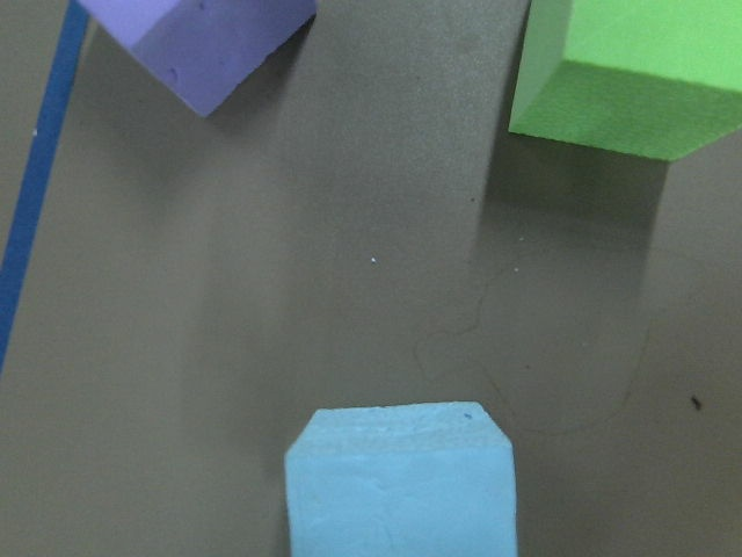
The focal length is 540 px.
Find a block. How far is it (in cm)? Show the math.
Location: (413, 480)
Endpoints: (286, 479), (514, 479)
Size in the image = 514 - 286 = 228 px
Real size ≈ 5.7 cm
Distance = focal length * real size / size in the image = 540 * 5.7 / 228 = 13.5 cm
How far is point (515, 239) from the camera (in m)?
0.20
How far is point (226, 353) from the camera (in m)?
0.20
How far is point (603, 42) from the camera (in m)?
0.14
